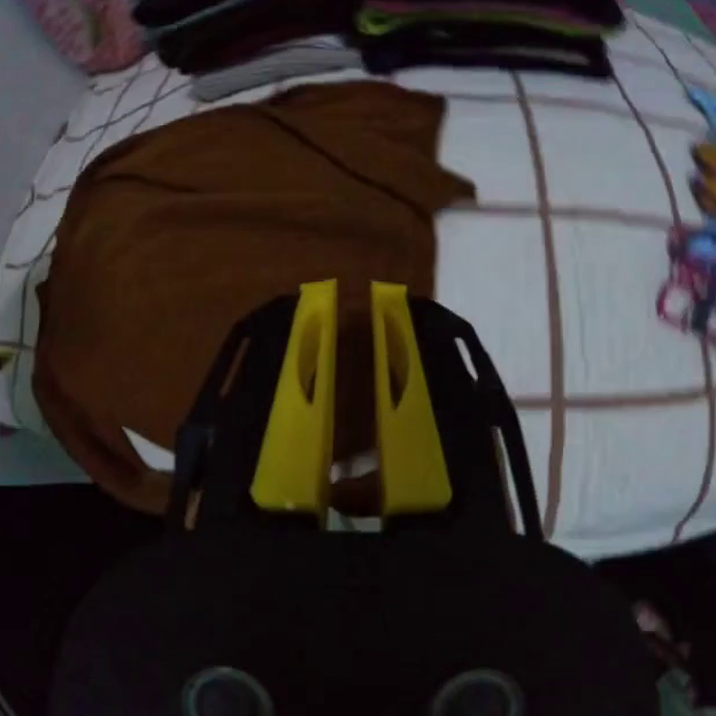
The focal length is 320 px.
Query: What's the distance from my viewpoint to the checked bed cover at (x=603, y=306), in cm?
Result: 27.7 centimeters
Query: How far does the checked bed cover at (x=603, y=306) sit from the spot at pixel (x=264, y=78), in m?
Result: 0.655 meters
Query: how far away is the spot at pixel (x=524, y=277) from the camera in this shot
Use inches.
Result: 11.9 inches
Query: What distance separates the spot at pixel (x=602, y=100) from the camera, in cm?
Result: 31.2 centimeters
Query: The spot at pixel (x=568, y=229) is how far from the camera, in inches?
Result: 11.8 inches
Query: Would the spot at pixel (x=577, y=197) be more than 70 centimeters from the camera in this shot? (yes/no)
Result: no
